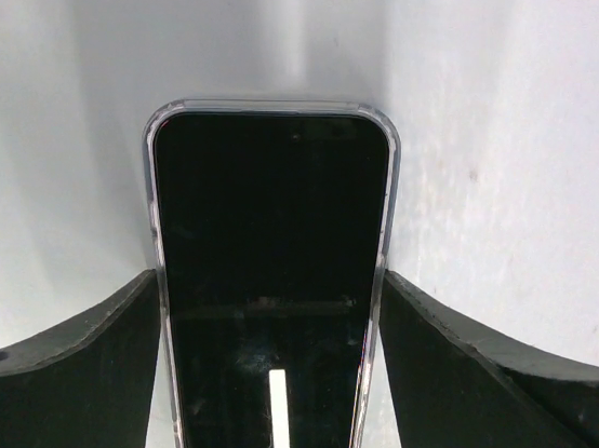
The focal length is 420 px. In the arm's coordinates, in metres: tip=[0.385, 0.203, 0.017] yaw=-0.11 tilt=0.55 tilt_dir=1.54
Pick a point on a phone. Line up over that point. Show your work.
Phone: pixel (273, 192)
Where the gripper would land: (272, 280)
Offset right in the image ≈ 0.000 m
Offset up in the image ≈ 0.033 m
Image right, in the arm's axes = (cos(yaw), sin(yaw)) = (cos(-0.11), sin(-0.11)) = (0.994, -0.110)
Image up, in the arm's axes = (-sin(yaw), cos(yaw)) = (0.110, 0.994)
Move = offset right × image right + offset up × image up = 0.000 × (0.994, -0.110) + 0.033 × (0.110, 0.994) = (0.004, 0.033) m
New position = tip + move = (0.385, 0.203) + (0.004, 0.033) = (0.389, 0.236) m
Length of the move = √(0.004² + 0.033²) = 0.033 m
Lined up before the move (within 0.02 m)? 0.033 ≥ 0.02, so no
